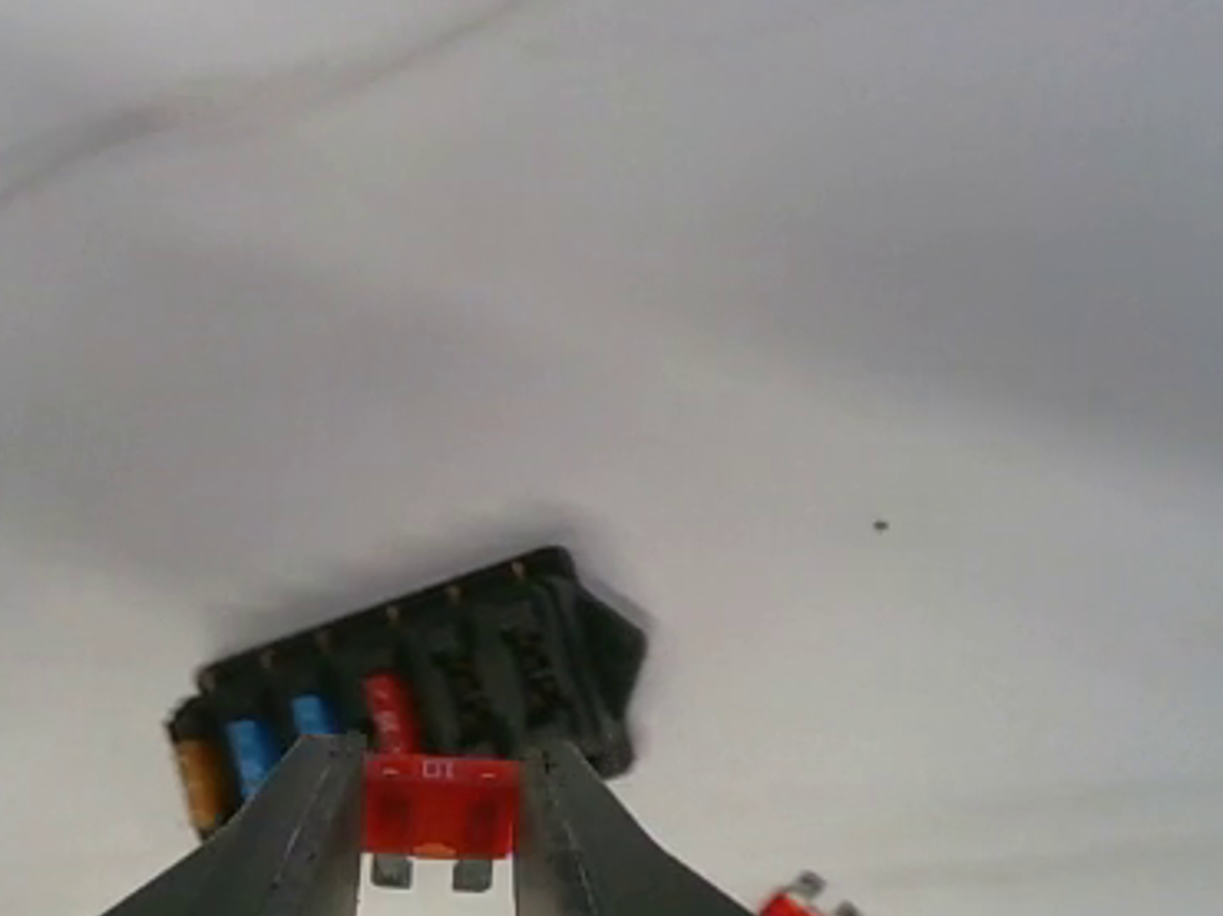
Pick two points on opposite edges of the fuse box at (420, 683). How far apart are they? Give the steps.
Real span ≈ 10.3 cm
Edge pixels: (170, 720), (645, 651)
Apparent span = √((645 − 170)² + (720 − 651)²) = 480 px
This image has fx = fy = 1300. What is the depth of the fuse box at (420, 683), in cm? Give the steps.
Depth = focal length × real span ÷ apparent span = 1300 × 10.3 ÷ 480 = 27.9 cm
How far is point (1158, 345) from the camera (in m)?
0.250
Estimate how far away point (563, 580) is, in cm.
27.6
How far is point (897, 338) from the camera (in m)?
0.264
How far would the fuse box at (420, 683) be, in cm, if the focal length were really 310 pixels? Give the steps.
Depth = focal length × real span ÷ apparent span = 310 × 10.3 ÷ 480 = 6.7 cm
